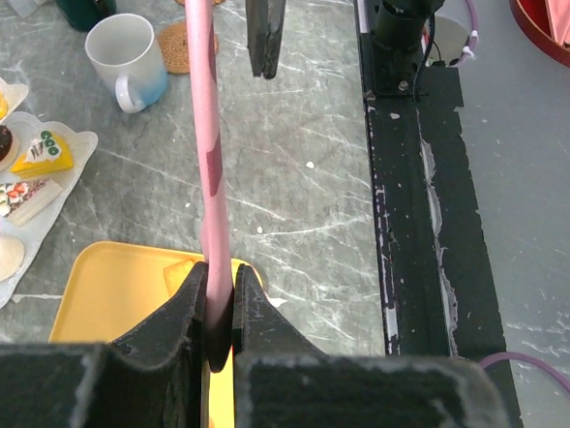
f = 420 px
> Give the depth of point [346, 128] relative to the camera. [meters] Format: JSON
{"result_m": 0.555}
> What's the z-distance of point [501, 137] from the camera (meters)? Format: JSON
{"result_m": 0.547}
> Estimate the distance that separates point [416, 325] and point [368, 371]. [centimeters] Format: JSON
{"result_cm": 45.1}
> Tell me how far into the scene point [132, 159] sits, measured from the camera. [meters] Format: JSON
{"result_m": 0.533}
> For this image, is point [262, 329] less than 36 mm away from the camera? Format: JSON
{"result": false}
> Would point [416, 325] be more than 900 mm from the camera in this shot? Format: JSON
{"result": false}
